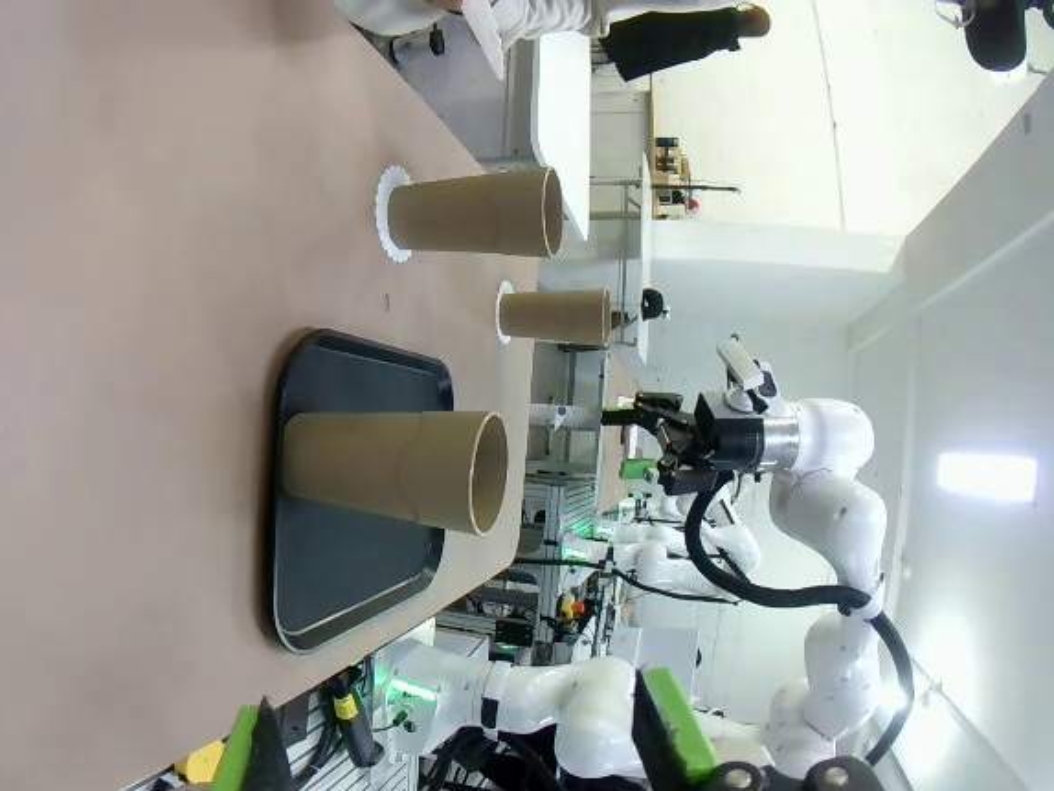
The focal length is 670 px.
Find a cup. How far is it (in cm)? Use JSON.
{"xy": [432, 468], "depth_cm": 42.7}
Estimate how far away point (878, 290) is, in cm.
359.8
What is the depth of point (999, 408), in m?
2.429
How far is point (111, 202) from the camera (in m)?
0.310
